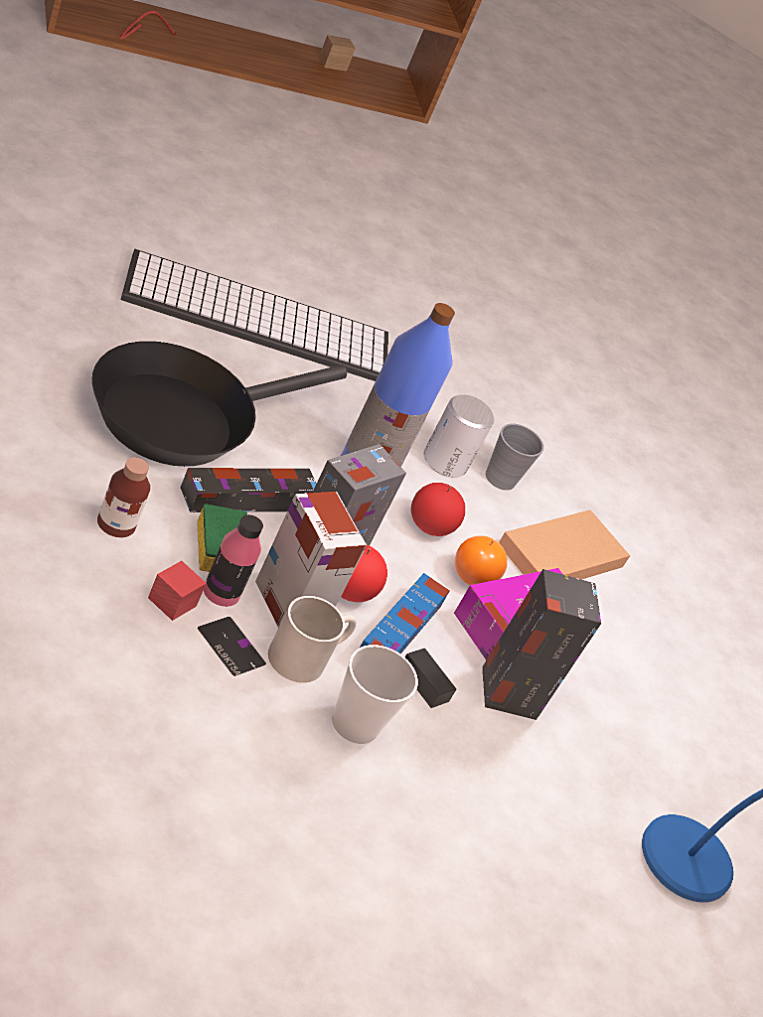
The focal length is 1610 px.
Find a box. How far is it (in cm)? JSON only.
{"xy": [408, 615], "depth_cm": 214.5}
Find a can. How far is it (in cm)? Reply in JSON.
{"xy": [458, 435], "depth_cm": 239.5}
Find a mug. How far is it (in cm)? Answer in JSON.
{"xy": [308, 639], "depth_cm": 198.4}
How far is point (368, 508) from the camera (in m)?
2.157
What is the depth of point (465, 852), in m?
1.937
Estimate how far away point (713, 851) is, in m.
2.063
